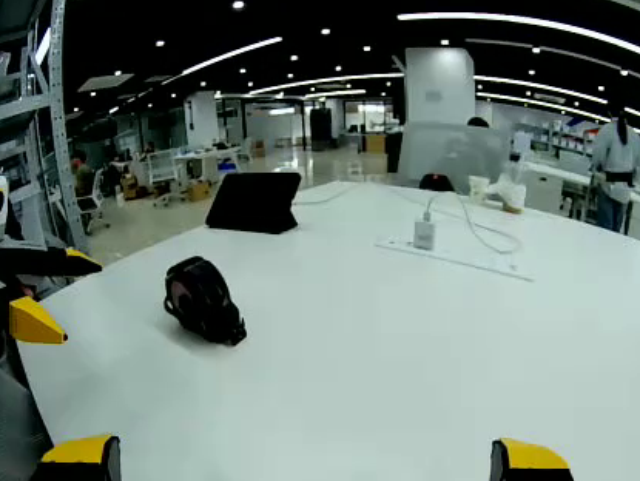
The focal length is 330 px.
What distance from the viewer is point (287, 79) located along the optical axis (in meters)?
5.22

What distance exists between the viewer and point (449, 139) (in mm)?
1218

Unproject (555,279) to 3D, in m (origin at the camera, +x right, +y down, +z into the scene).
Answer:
(0.402, 0.052, 0.448)

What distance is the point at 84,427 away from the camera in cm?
20.6

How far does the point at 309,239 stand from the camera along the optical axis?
0.64 metres

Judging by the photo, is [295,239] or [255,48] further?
[255,48]

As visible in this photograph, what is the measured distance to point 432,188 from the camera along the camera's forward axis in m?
1.19

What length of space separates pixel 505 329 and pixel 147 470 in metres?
0.40

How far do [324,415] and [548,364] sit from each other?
245 millimetres

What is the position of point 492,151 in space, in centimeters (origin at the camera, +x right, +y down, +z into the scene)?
(66.7, -36.1, 111.5)

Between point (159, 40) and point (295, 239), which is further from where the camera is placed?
point (159, 40)

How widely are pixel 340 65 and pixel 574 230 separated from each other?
17.899 feet

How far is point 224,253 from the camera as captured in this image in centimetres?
59.7

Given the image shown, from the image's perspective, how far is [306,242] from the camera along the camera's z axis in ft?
2.05

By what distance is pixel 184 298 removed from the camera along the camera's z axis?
1.137ft

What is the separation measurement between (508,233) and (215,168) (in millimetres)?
4796

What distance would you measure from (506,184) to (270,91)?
5117 mm

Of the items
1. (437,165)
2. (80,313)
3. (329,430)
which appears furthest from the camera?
(437,165)

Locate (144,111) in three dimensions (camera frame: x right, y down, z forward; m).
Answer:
(-3.175, -2.487, 5.094)

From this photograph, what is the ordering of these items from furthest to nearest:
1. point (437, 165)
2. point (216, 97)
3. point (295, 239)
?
point (216, 97) → point (437, 165) → point (295, 239)

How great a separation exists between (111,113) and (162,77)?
1193 millimetres

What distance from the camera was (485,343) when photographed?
0.32 meters
